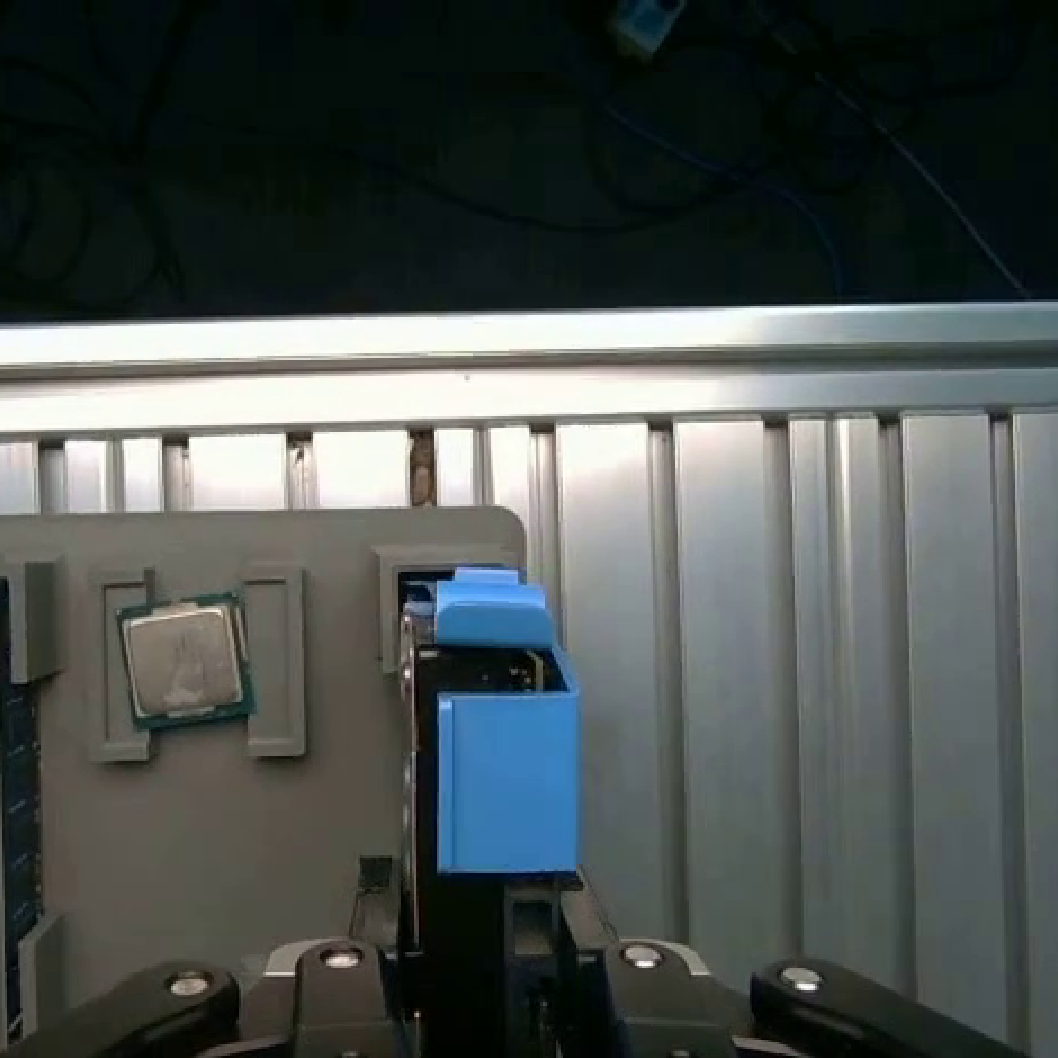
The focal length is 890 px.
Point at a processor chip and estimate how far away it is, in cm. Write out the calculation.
Position in the image: (183, 647)
Endpoints: (128, 670), (246, 652)
Size in the image = √((246 - 128)² + (670 - 652)²) = 119 px
Real size ≈ 3.6 cm
Distance = focal length · real size / size in the image = 890 · 3.6 / 119 = 26.9 cm
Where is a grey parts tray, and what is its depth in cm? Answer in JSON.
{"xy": [100, 849], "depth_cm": 28.2}
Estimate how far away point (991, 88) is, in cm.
115.8
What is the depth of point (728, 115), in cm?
113.2
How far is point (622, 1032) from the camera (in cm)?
9.2
